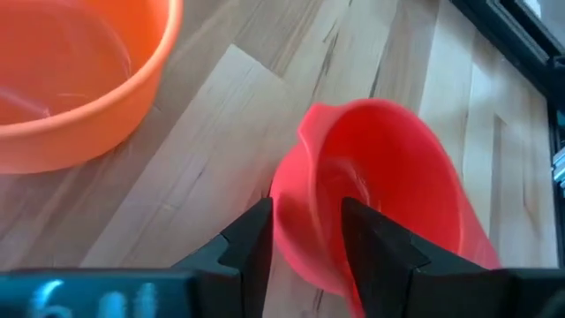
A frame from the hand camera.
As the camera sees it, are both 'the gripper isn't left of the orange cup at 48,144' and 'the orange cup at 48,144 isn't right of the gripper' true? Yes.
After rotating the image a quarter turn to the left, would the orange cup at 48,144 sit above or below the red cup at 367,155? Below.
